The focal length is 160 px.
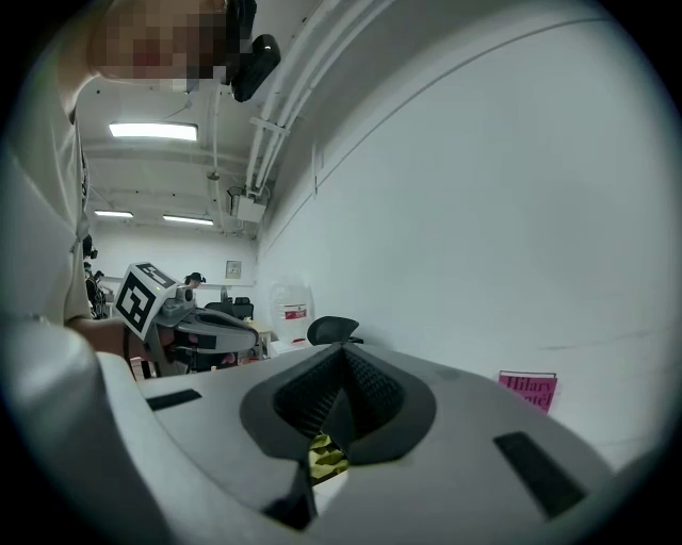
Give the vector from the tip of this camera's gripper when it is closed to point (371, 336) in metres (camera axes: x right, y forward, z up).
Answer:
(0.142, 0.627, -0.286)

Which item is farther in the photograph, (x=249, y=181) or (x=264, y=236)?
(x=264, y=236)

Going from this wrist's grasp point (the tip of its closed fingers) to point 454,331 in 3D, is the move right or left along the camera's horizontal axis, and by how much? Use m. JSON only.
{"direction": "right", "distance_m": 0.361}

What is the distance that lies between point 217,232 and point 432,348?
617.9cm

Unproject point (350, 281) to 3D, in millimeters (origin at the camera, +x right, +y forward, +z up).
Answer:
(38, 904, -85)

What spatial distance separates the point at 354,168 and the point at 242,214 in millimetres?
3142

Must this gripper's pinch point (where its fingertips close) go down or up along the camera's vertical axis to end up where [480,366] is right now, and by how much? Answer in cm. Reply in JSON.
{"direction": "down", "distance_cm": 24.6}

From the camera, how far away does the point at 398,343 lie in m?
0.609

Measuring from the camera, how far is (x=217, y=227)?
4.292 metres

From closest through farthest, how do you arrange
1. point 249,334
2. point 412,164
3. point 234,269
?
point 249,334 < point 412,164 < point 234,269

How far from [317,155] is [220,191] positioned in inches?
110.17

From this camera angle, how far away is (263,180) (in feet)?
6.734

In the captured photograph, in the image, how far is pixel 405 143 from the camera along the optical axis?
2.004ft

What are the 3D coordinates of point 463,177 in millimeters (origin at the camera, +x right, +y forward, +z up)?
(397, 422, 297)

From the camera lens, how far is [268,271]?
3.030 meters

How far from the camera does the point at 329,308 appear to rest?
1.065 m

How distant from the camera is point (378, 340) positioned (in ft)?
2.274

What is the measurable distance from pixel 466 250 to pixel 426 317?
263 mm

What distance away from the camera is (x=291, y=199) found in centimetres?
205.4

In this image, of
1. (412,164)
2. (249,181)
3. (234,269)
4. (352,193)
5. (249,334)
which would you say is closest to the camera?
(249,334)

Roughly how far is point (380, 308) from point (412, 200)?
47.8cm

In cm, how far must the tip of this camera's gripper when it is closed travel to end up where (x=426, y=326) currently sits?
53.5

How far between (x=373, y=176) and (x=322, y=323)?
2.678 feet

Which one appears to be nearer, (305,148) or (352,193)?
(352,193)

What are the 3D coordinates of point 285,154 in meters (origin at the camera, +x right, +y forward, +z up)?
(-1.046, 2.470, 2.012)

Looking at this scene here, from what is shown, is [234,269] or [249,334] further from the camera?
[234,269]

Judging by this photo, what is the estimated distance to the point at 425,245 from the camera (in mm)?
544
